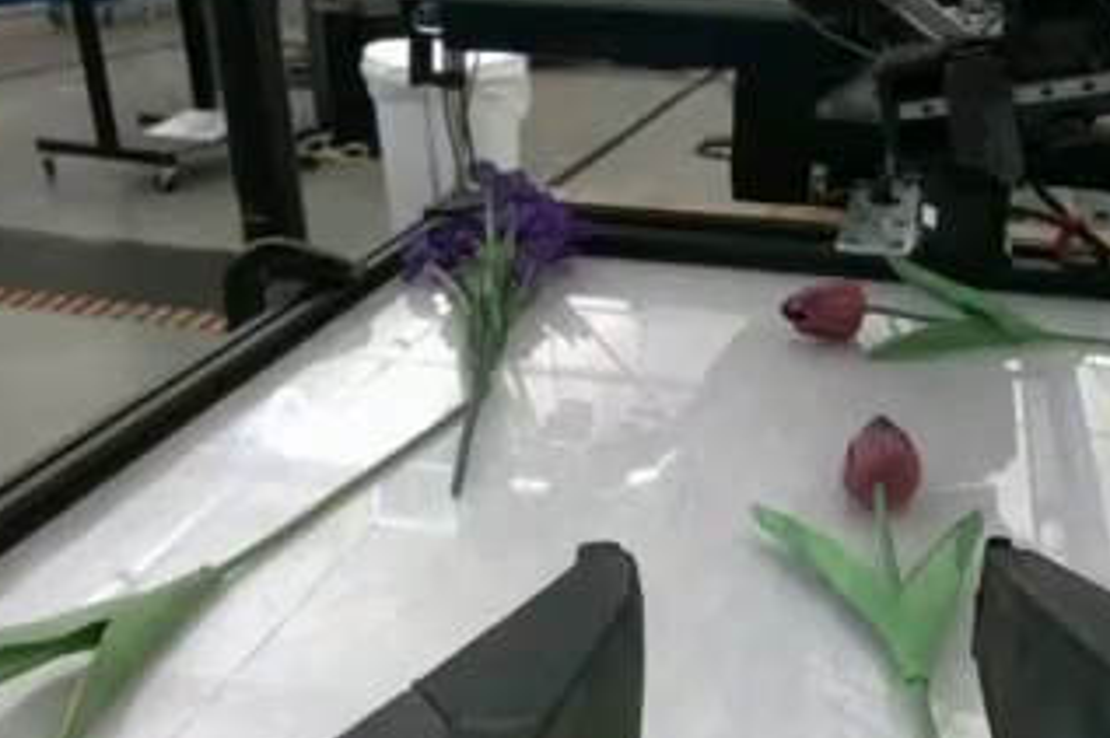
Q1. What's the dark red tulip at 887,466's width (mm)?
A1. 37mm

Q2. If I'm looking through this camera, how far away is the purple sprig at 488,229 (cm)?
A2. 72.8cm

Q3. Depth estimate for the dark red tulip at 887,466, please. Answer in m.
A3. 0.474m

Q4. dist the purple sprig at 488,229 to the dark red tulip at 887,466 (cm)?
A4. 36.0cm

